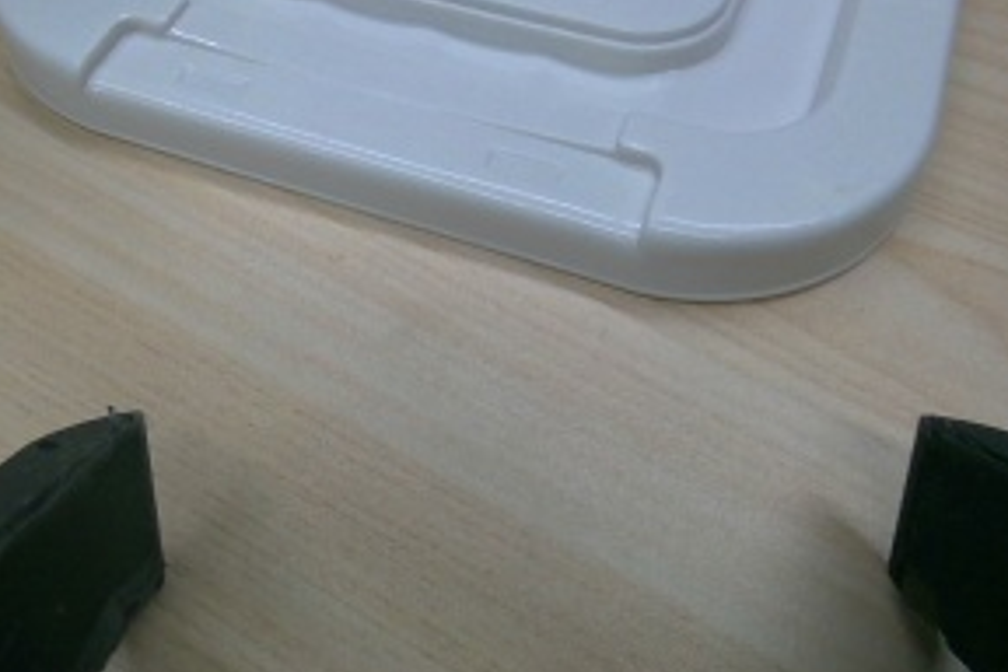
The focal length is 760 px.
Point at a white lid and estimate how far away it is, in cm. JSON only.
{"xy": [488, 89], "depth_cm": 12.7}
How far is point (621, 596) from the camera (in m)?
0.10
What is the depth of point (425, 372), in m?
0.11
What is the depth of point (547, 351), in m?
0.11
